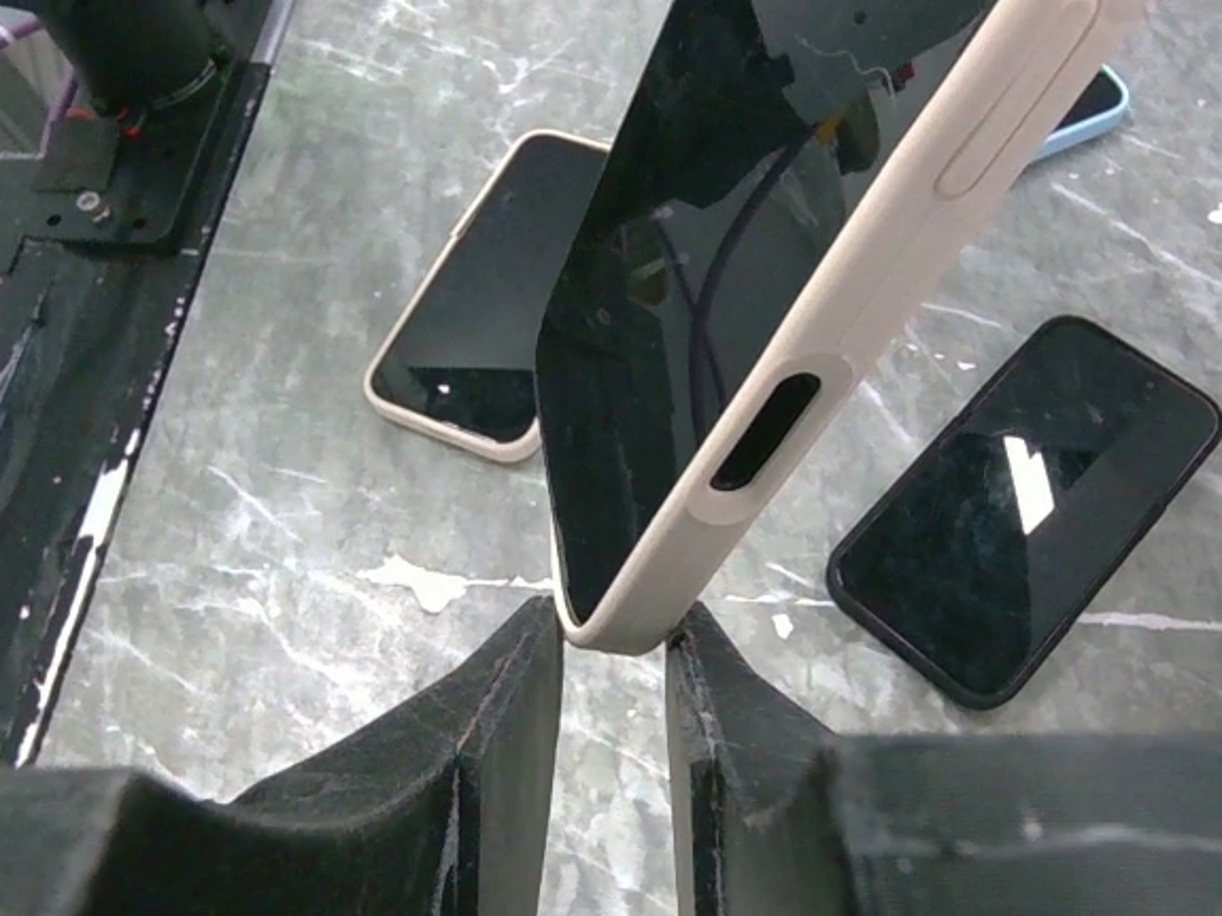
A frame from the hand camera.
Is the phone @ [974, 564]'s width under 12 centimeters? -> Yes.
